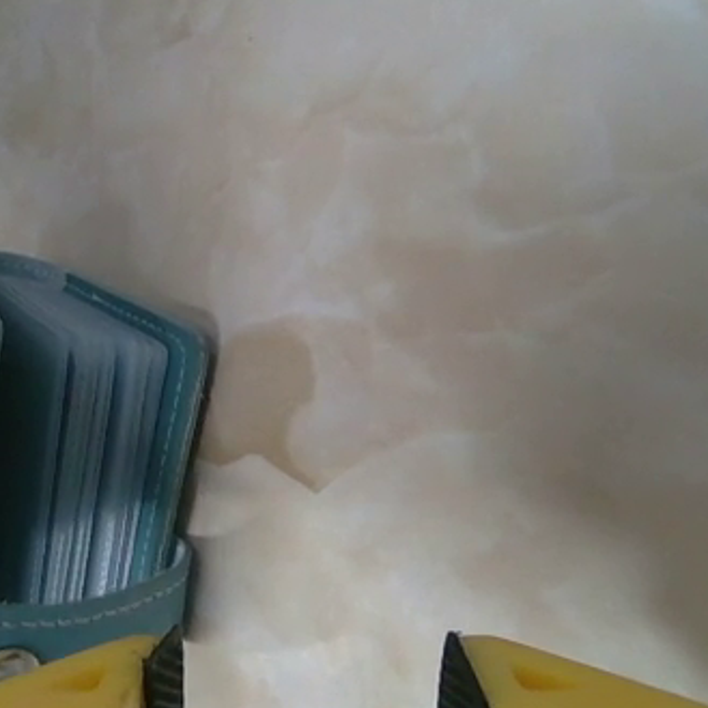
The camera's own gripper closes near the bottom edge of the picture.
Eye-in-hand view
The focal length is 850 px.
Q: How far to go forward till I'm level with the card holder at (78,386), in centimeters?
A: Roughly 6.8 centimeters.
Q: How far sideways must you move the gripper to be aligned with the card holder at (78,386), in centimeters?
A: Close to 4.2 centimeters to the left.
